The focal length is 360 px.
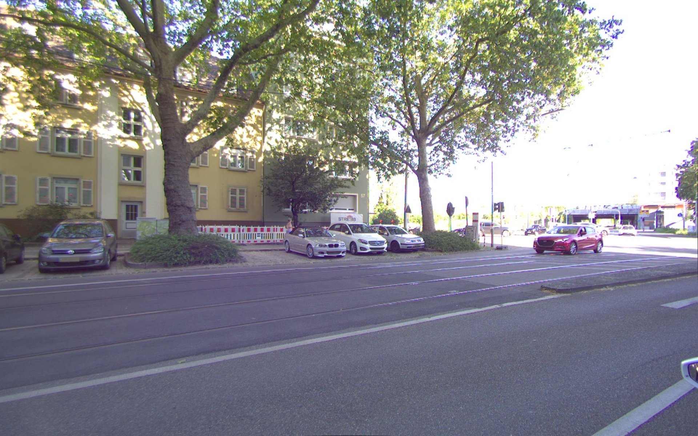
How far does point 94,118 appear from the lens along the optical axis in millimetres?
22230

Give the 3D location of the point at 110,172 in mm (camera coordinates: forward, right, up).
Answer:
(22536, -15203, 2911)

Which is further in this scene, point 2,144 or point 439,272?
point 2,144

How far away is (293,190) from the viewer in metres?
25.1

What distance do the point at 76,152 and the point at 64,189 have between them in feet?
7.47

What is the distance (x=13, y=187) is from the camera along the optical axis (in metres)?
20.2

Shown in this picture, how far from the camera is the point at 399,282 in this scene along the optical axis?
27.3ft

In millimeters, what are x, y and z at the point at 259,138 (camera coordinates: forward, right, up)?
(28004, -7220, 6130)

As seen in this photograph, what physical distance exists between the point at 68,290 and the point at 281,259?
7830 millimetres

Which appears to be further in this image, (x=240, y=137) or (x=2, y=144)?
(x=240, y=137)

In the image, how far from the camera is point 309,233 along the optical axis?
1865 cm

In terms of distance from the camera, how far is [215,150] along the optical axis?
2616cm

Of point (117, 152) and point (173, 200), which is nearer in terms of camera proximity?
point (173, 200)

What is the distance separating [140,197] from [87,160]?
11.6 ft

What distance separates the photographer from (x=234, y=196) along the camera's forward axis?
26.8m

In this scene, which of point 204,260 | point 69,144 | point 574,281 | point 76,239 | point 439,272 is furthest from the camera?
point 69,144

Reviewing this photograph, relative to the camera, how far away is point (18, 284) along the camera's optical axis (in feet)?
26.2

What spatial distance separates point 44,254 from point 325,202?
697 inches

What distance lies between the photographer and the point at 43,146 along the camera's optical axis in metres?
20.9

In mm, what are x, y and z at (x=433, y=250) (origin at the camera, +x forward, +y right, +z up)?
(19248, 4407, -1529)

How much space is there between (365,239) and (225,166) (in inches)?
564

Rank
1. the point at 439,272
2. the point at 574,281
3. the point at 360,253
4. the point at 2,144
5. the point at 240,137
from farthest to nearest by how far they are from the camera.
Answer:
the point at 240,137 → the point at 2,144 → the point at 360,253 → the point at 439,272 → the point at 574,281

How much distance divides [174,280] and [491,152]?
950 inches
